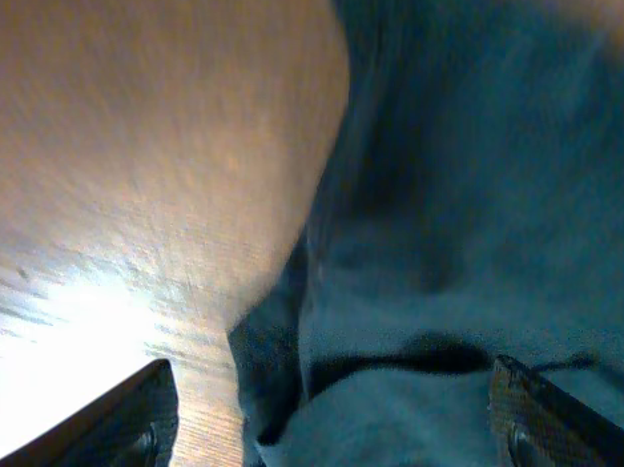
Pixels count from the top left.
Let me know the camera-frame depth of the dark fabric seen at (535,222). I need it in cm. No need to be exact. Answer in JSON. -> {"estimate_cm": 13}
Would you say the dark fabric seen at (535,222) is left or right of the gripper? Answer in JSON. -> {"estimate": "right"}
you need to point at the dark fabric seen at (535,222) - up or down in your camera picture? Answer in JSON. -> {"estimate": "up"}
